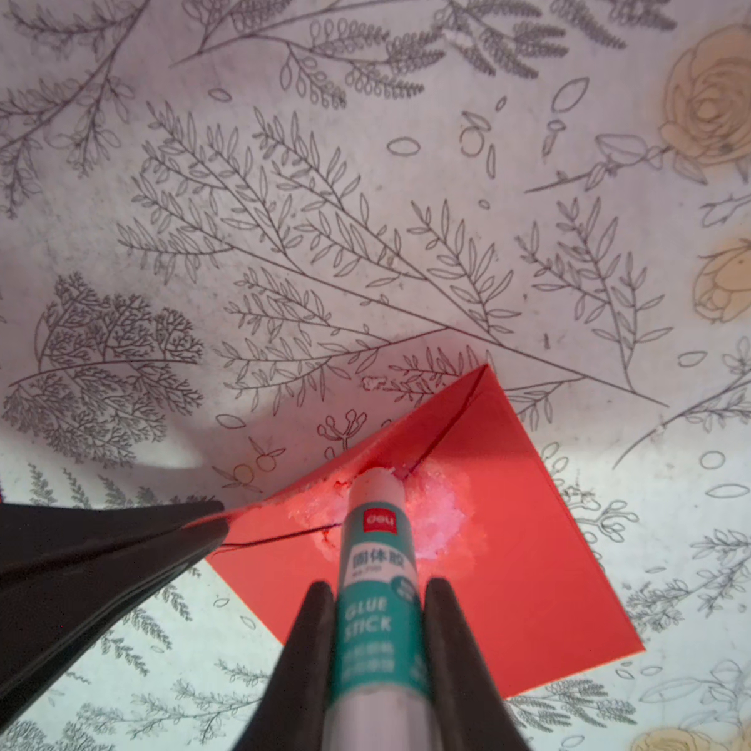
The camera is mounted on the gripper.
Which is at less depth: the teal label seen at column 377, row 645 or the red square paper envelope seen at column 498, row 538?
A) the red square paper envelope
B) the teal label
B
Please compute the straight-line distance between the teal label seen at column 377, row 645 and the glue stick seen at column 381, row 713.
9 mm.
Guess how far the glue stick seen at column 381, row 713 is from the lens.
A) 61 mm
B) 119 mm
A
